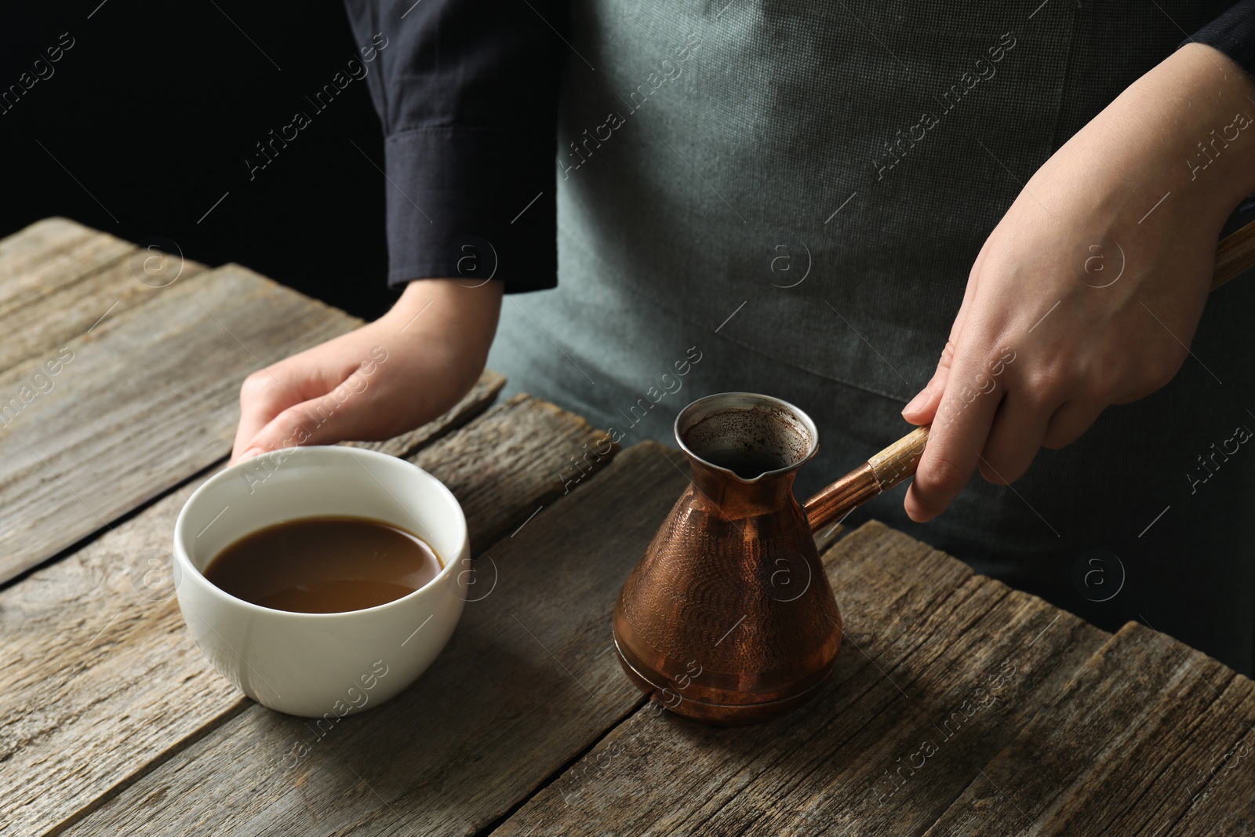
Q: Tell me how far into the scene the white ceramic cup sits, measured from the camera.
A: Approximately 48.1 cm.
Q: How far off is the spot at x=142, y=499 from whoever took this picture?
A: Roughly 61.0 cm from the viewpoint.
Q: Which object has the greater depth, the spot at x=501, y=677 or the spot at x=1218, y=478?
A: I think the spot at x=1218, y=478.
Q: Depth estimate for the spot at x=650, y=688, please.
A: Roughly 51.8 cm.
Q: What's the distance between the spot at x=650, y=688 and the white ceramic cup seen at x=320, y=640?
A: My estimate is 11.7 cm.
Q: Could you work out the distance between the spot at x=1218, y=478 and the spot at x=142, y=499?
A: Best guess: 49.8 cm.
